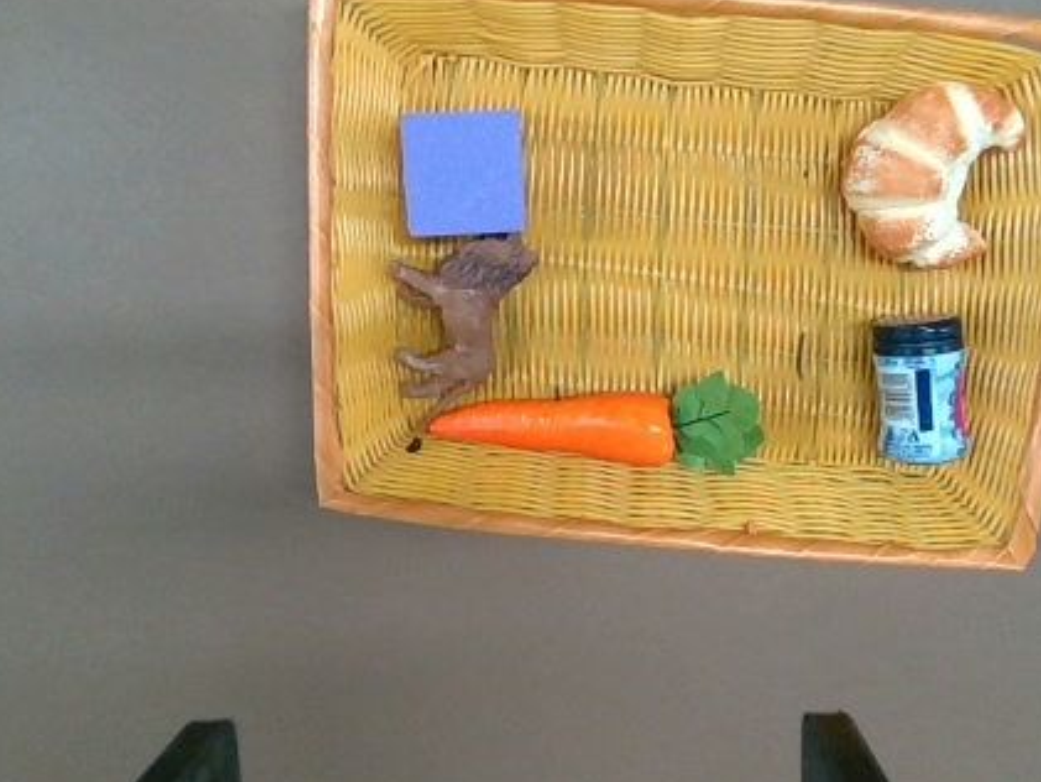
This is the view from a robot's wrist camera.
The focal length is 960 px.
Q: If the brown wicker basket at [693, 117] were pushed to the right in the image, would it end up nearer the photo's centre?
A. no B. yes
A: A. no
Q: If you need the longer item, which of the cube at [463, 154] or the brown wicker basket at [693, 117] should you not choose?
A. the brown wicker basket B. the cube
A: B. the cube
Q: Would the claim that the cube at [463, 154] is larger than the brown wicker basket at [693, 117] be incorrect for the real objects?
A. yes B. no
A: A. yes
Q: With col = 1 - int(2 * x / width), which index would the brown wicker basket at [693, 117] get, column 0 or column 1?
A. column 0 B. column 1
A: A. column 0
